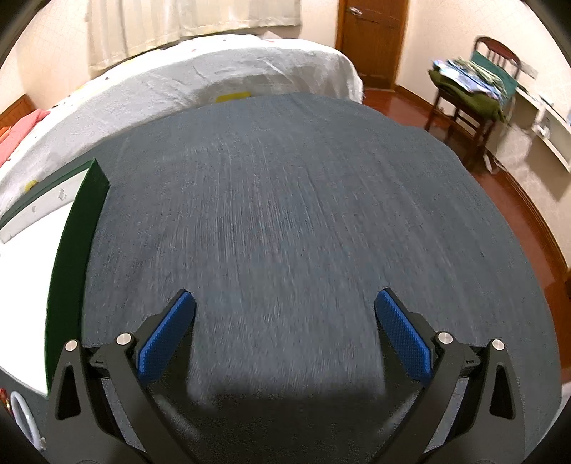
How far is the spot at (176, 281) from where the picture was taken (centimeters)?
12.0 cm
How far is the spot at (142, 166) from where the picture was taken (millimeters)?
197 mm
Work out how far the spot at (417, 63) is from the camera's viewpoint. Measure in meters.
1.409 m
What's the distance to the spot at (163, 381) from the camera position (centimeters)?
8.3 cm
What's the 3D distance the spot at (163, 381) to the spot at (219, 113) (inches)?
12.4 in
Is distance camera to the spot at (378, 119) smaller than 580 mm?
yes
